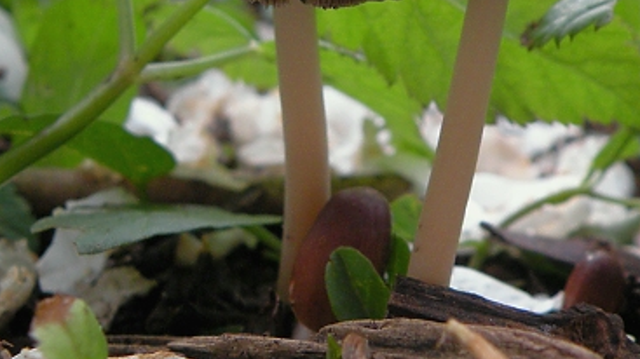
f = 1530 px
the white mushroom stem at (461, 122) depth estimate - 6.7 inches
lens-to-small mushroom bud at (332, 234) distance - 6.9 inches
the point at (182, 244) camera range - 8.1 inches
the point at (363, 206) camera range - 6.9 inches
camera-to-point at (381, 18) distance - 7.8 inches
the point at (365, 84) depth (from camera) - 8.4 inches
